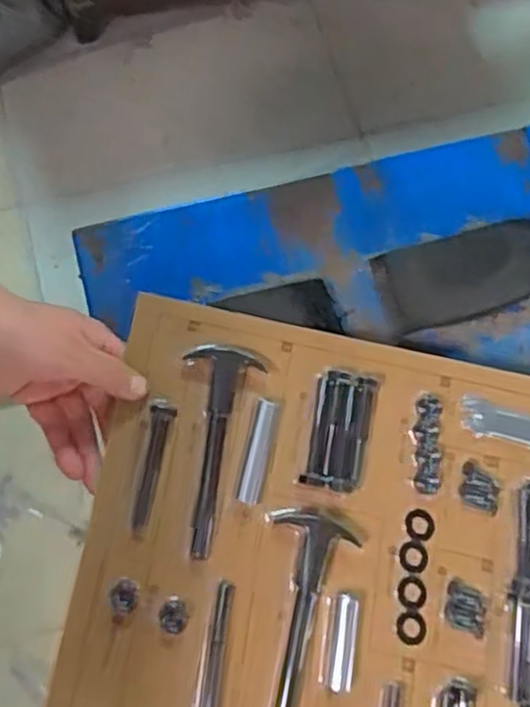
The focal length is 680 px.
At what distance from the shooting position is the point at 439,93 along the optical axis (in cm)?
178.6

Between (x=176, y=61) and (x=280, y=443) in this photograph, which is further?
(x=176, y=61)

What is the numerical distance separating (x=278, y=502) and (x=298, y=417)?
0.058 meters

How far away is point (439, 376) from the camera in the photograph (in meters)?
0.537

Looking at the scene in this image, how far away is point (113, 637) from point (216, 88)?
4.783 feet

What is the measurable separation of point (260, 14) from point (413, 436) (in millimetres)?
1499

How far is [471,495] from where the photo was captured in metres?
0.530

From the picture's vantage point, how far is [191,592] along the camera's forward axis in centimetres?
48.7

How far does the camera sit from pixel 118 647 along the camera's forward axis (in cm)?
47.9

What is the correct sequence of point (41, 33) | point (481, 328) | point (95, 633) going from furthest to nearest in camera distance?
1. point (41, 33)
2. point (481, 328)
3. point (95, 633)

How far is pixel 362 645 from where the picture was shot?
508 mm

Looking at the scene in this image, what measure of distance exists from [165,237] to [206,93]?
1.238 m

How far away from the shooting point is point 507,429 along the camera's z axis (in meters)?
0.544

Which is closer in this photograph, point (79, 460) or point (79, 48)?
point (79, 460)

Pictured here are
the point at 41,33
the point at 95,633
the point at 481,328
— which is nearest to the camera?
the point at 95,633

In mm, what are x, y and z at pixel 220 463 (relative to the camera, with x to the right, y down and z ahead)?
(-32, 70, 499)

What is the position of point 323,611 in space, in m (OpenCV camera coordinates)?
(0.035, 0.159, 0.496)

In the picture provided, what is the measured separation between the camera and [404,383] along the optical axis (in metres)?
0.533

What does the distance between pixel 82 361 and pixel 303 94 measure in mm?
1440

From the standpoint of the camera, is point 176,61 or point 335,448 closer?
point 335,448

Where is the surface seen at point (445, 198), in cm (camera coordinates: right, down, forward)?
(15.9, -14.0, 60.7)

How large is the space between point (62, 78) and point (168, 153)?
315 mm

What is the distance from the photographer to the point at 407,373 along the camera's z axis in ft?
1.753
